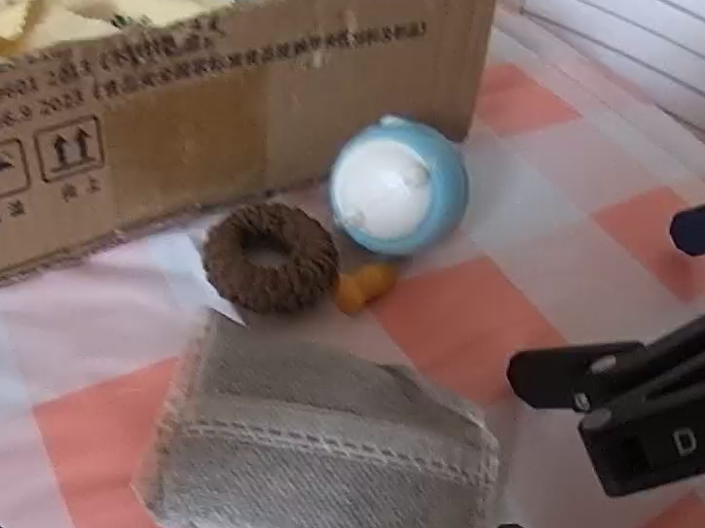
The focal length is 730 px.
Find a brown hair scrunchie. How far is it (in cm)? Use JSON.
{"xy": [273, 261], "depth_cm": 22.9}
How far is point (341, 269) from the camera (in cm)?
23.9
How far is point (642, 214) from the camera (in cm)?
26.5
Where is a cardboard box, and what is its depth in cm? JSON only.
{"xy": [161, 134], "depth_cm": 21.6}
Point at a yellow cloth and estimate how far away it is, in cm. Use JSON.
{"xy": [83, 8], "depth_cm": 29.0}
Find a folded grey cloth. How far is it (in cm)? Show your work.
Position in the image: (326, 455)
Endpoints: (161, 417), (497, 489)
Size in pixels = √((497 - 161)² + (489 - 417)²) = 344 px
Real size ≈ 8.8 cm
Depth = focal length × real size / size in pixels = 730 × 8.8 / 344 = 18.7 cm
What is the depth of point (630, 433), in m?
0.134
